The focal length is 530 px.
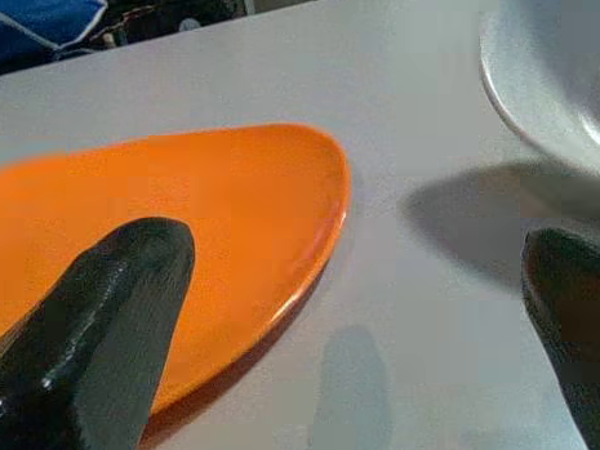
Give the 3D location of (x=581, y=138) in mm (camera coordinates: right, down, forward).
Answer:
(120, -37, 219)

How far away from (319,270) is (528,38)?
5.87 inches

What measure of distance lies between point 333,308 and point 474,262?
0.054m

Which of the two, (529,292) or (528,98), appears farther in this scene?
(528,98)

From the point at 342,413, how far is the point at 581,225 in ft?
0.388

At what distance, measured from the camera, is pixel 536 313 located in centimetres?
9.7

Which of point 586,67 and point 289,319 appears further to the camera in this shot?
point 586,67

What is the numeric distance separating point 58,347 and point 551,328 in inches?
3.05

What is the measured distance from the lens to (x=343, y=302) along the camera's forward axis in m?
0.183

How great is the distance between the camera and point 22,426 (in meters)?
0.059

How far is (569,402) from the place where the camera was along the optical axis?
8.7 cm

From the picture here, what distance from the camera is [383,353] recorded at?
162 mm

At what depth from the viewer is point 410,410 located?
0.145 metres

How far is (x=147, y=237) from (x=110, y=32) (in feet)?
2.681

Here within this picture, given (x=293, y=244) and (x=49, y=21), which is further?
(x=49, y=21)

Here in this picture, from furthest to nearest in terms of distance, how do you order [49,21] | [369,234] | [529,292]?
[49,21], [369,234], [529,292]

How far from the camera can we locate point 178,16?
3.254ft

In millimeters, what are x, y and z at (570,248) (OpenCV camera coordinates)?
(45, 4, 86)

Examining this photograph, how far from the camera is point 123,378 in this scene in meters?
0.073

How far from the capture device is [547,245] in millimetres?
91

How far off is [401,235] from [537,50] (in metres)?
0.113

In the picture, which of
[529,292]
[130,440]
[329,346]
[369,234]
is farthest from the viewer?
[369,234]

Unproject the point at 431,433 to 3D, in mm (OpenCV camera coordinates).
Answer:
(34, 54, 139)
